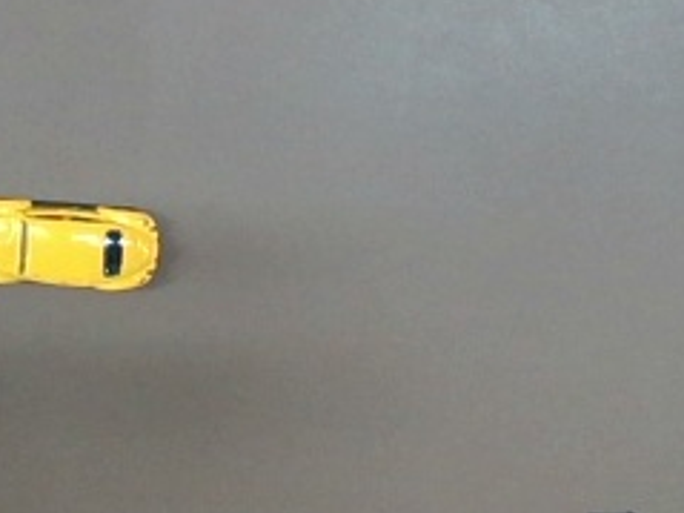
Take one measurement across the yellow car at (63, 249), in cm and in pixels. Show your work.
Real span ~ 4.4 cm
Edges: (61, 284), (67, 204)
Apparent span = sqrt((67 - 61)**2 + (284 - 204)**2) = 80 px
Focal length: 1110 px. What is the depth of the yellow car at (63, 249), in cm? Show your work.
Depth = focal length * real span / apparent span = 1110 * 4.4 / 80 = 61.0 cm
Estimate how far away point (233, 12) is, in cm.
63.2
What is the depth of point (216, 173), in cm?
63.5
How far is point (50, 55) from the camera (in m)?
0.635
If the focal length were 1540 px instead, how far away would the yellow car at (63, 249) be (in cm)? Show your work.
Depth = focal length * real span / apparent span = 1540 * 4.4 / 80 = 84.7 cm
